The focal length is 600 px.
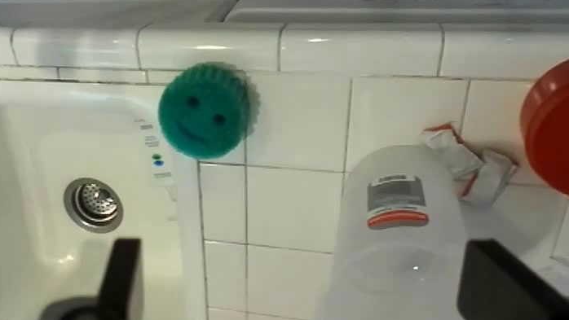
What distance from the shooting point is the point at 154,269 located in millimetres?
1042

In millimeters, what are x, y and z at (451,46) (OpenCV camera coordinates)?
(156, -108, 611)

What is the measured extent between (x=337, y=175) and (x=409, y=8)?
0.198 metres

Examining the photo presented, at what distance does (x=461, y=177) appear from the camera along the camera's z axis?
66.1cm

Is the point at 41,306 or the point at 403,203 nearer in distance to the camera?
the point at 403,203

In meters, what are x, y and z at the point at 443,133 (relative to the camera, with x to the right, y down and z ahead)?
(0.159, -0.026, 0.645)

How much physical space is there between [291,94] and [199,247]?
0.245 m

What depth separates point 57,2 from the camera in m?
0.820

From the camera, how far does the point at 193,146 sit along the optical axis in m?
0.649

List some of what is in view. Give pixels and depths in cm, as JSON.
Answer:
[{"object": "sink", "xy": [19, 242], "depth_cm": 100.5}]

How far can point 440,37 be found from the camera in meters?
0.611

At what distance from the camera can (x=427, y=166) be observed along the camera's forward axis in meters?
0.622

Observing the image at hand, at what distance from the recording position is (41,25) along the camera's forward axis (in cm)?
68.4

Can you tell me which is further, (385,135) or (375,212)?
(385,135)

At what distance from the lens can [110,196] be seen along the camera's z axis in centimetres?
101.0

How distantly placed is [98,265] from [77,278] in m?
0.045

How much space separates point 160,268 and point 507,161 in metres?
0.621

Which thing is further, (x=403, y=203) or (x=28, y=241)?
(x=28, y=241)
